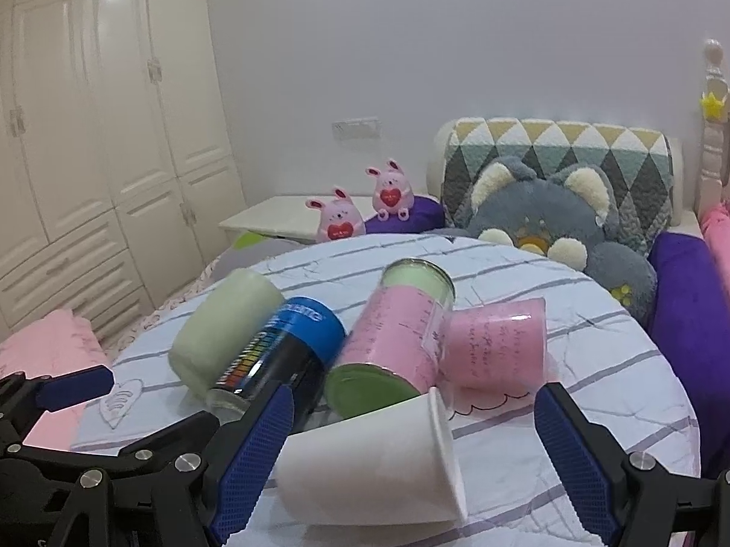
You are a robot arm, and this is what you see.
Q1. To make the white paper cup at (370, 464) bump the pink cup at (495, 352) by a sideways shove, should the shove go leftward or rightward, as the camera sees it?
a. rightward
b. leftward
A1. a

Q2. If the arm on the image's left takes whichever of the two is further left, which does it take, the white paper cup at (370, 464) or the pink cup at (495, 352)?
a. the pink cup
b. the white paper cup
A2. b

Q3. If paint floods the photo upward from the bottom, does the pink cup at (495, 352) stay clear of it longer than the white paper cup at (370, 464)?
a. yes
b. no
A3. a

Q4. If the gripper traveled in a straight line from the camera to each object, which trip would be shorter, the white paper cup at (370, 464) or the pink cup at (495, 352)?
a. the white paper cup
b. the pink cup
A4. a

